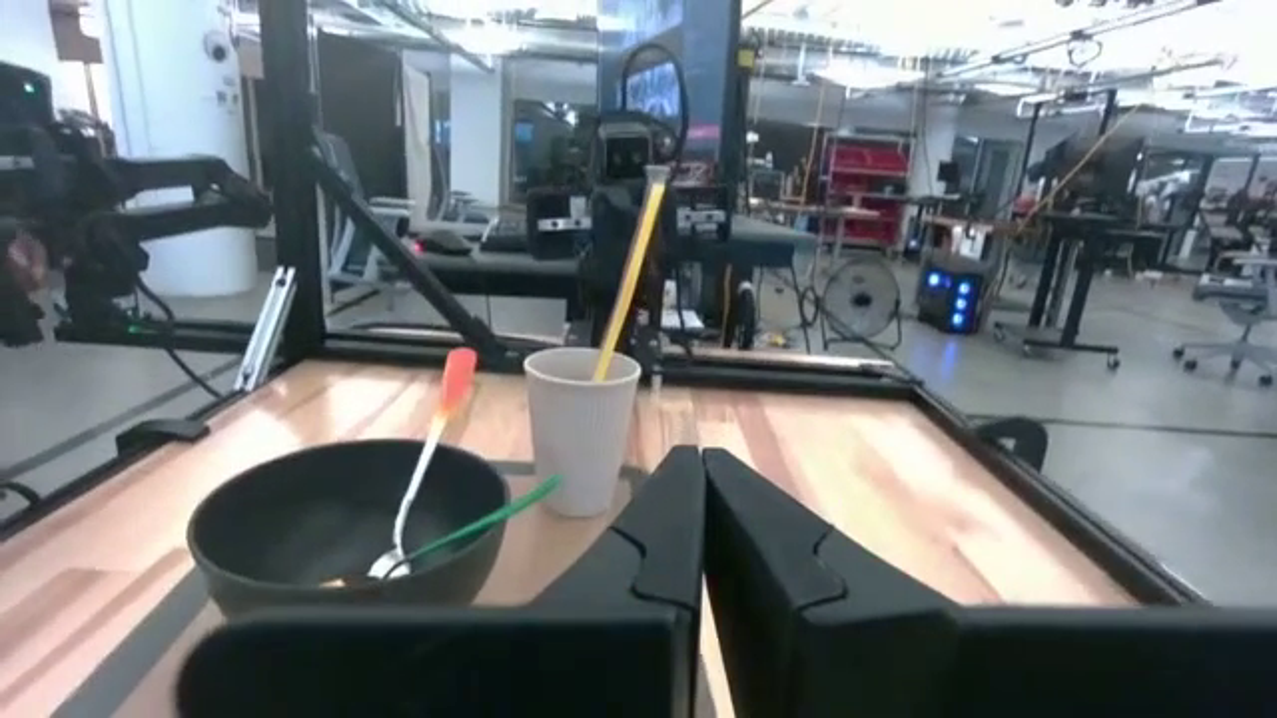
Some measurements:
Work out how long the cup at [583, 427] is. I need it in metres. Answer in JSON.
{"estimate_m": 0.125}

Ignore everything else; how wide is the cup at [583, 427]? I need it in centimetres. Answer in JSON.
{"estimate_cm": 6.8}

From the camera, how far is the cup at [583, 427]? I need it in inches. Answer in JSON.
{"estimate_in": 17.1}

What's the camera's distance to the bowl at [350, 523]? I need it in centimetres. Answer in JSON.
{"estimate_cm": 37.1}

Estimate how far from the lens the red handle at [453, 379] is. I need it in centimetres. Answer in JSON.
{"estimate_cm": 41.3}

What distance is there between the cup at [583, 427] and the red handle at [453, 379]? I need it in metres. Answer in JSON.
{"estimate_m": 0.090}

